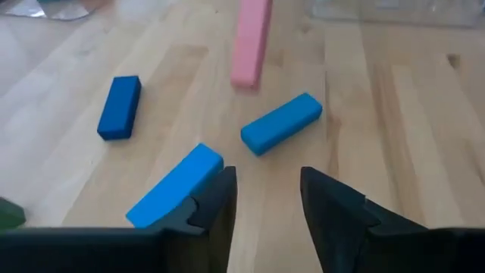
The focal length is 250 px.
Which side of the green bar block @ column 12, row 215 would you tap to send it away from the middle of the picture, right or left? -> right
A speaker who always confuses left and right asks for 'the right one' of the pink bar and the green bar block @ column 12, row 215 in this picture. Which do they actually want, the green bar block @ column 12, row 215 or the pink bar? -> the green bar block
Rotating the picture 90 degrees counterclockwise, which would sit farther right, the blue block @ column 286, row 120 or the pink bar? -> the blue block
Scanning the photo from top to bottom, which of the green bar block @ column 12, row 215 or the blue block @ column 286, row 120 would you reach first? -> the blue block
